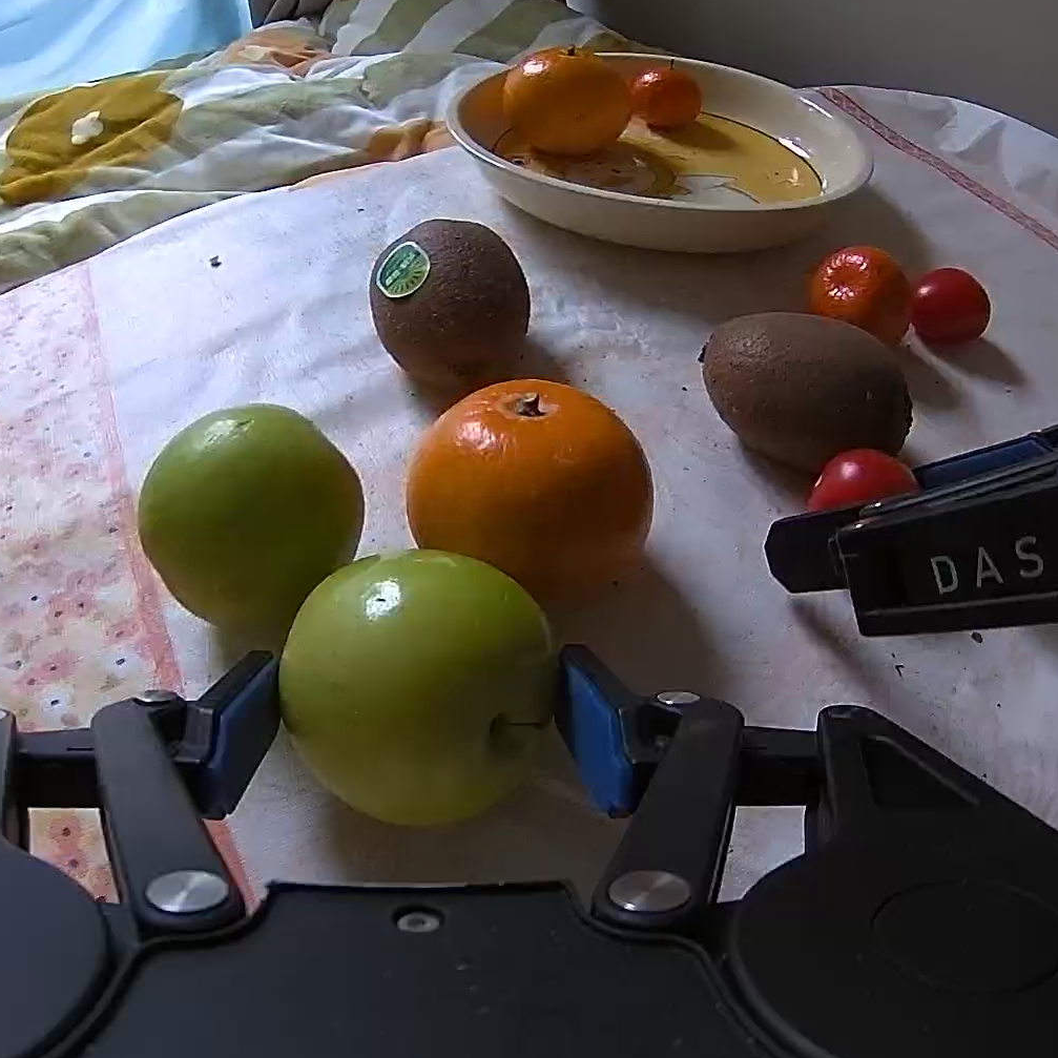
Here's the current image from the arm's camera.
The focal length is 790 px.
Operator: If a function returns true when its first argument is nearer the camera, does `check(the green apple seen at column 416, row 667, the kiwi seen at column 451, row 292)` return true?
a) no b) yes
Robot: b
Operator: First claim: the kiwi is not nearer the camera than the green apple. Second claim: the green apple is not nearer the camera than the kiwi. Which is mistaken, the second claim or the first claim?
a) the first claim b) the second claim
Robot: b
